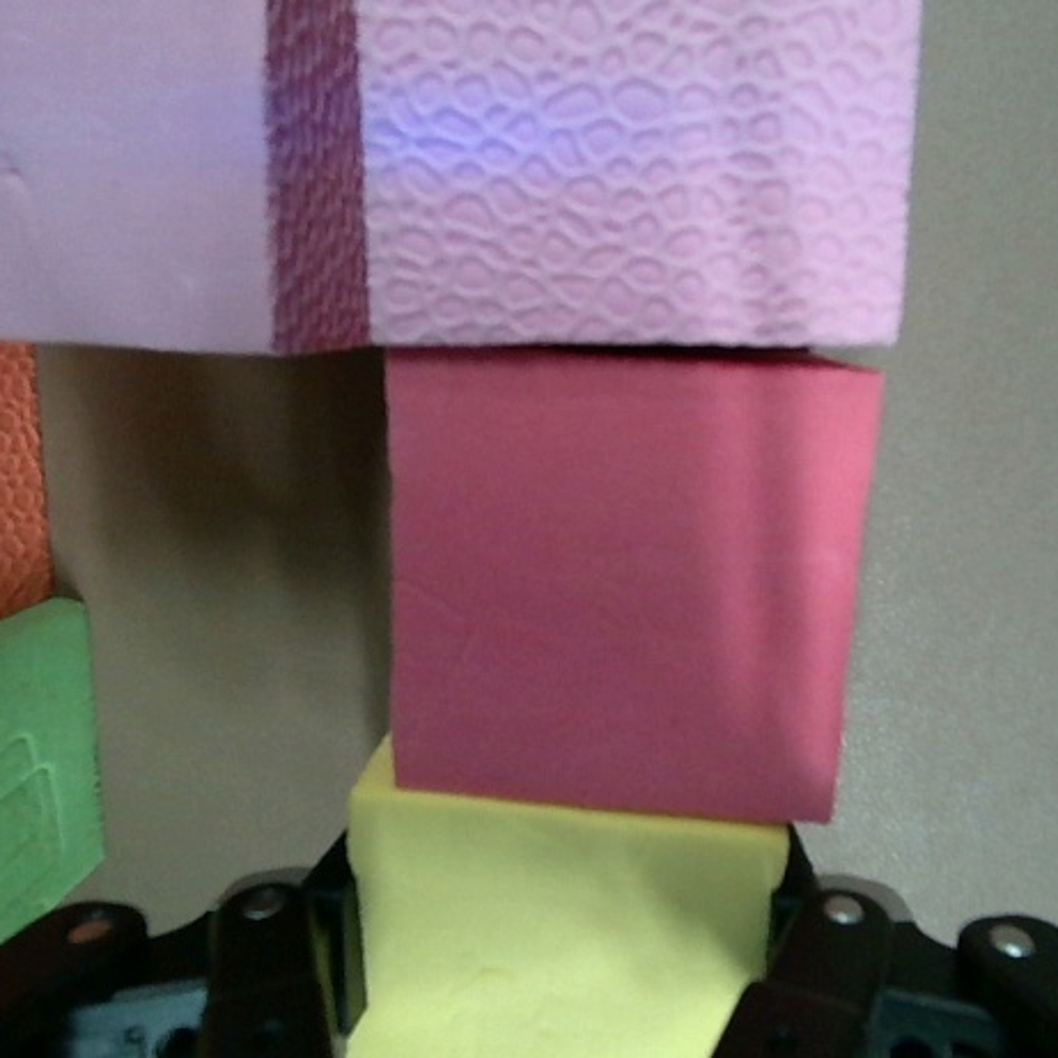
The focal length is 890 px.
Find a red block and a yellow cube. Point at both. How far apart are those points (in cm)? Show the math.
Red block: at (618, 577), depth ≈ 10.9 cm
Yellow cube: at (561, 932), depth ≈ 12.1 cm
Offset across the image ≈ 5.0 cm
Depth offset = 12.1 - 10.9 = 1.2 cm
Distance = sqrt(offset across the image^2 + depth offset^2) = sqrt(5.0^2 + 1.2^2) = 5.1 cm
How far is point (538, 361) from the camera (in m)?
0.10
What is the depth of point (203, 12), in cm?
9.7
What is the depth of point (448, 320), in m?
0.10
